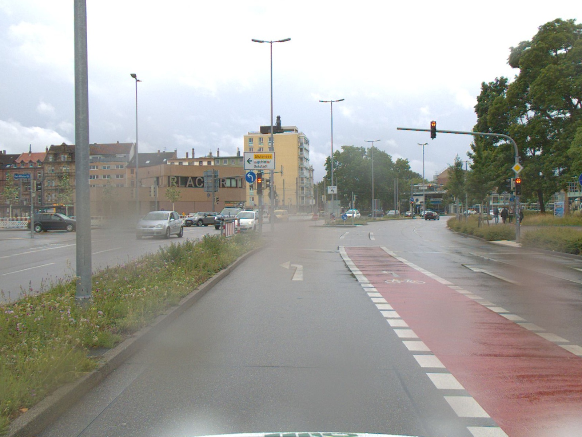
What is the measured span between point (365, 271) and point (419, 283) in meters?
2.29

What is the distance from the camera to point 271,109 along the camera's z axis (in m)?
39.3

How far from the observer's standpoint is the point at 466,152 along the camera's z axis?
1530 inches

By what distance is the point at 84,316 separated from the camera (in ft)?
23.1

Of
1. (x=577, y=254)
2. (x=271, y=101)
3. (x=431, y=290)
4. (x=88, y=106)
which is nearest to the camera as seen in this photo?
(x=88, y=106)

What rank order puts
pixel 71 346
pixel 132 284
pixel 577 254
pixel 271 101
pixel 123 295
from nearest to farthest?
pixel 71 346, pixel 123 295, pixel 132 284, pixel 577 254, pixel 271 101

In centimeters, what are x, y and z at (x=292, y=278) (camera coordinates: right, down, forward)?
(3, 131, 1339)

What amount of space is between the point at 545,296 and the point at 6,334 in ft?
30.4

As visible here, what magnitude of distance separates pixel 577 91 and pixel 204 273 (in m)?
53.1

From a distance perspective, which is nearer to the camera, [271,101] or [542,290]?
[542,290]

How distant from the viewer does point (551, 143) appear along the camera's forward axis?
70.4m

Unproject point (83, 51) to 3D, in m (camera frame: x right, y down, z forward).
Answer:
(-2.84, -2.19, 8.00)

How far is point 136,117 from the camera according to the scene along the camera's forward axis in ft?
165

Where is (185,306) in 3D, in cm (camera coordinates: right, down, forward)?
(-161, 128, 893)

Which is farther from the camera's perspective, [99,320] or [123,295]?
[123,295]

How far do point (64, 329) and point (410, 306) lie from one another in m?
5.62

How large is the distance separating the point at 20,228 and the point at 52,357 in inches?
2204

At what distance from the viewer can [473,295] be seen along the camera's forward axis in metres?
11.2

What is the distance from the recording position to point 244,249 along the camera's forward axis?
20.1m

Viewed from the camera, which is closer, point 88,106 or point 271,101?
point 88,106

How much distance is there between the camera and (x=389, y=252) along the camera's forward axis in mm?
22334

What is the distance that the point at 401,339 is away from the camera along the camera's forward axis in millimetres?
7255

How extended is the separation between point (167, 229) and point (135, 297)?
24103 millimetres
